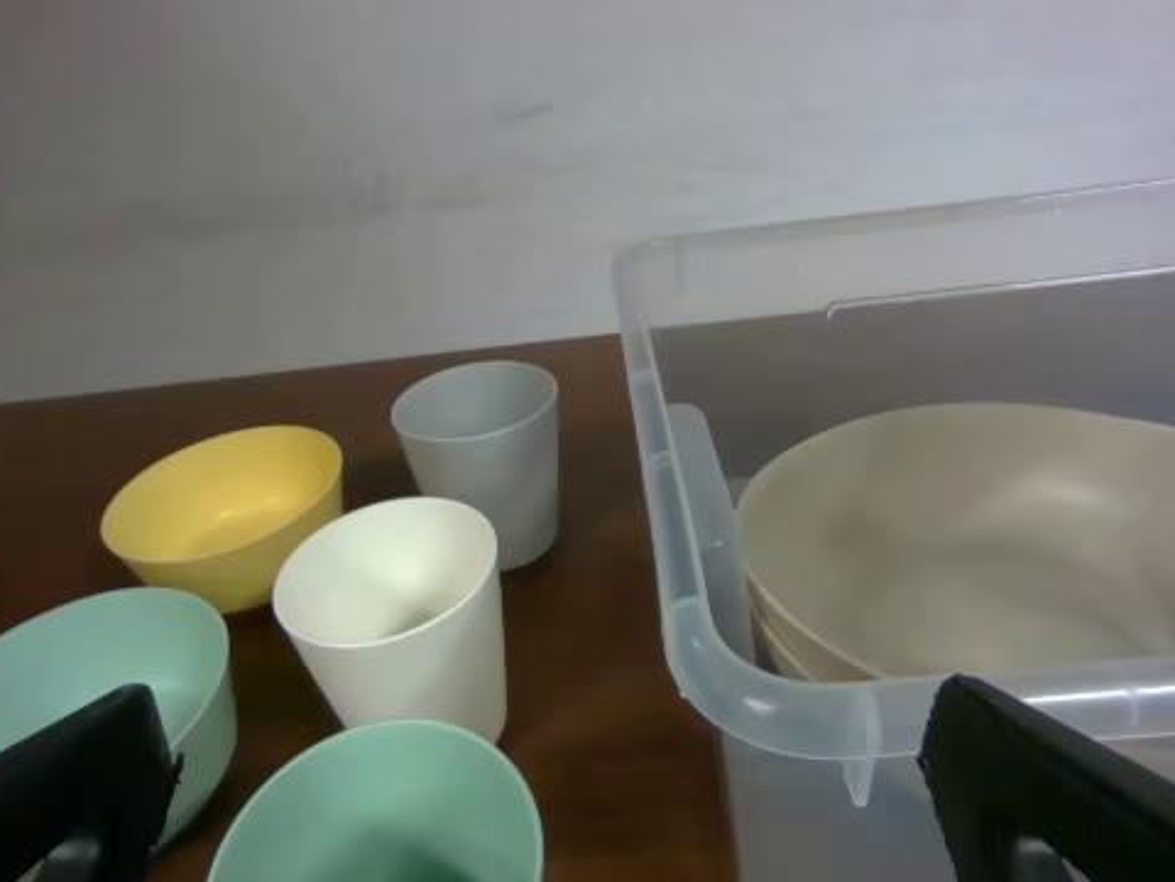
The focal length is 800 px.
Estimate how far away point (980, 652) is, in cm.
28.6
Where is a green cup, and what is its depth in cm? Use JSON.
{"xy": [397, 807], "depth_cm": 21.5}
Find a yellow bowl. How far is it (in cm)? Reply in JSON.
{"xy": [206, 523], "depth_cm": 44.4}
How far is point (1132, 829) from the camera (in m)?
0.063
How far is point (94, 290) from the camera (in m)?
0.612
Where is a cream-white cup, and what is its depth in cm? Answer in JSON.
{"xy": [387, 584], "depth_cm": 30.9}
